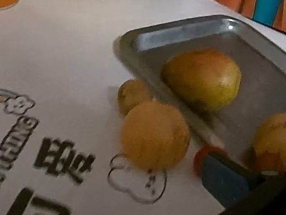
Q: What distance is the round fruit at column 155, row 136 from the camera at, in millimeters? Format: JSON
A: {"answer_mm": 190}
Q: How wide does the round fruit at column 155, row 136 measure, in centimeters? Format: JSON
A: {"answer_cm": 4.6}
